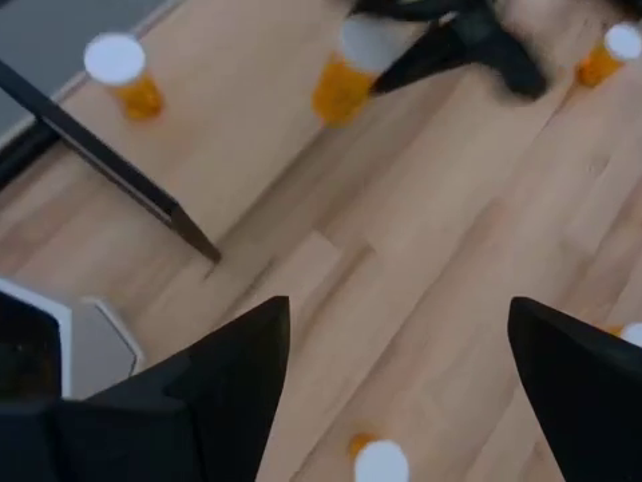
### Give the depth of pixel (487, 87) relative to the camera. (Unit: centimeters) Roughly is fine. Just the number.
51

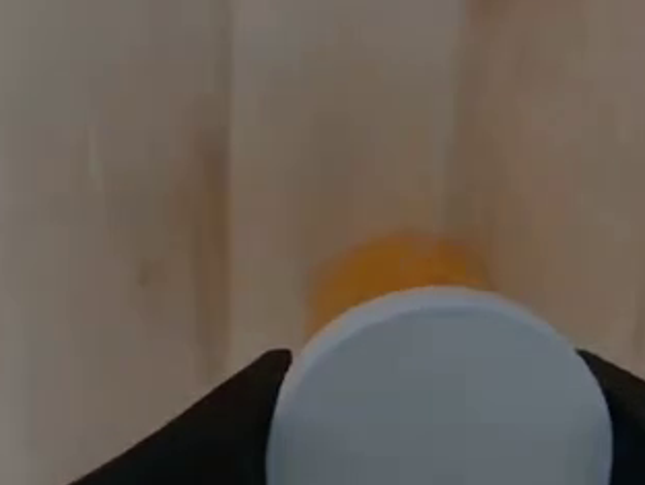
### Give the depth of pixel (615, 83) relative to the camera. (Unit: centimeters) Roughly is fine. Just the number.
14

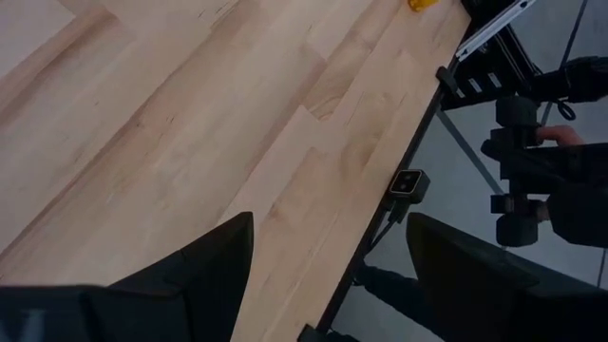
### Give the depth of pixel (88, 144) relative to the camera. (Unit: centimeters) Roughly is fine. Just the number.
29

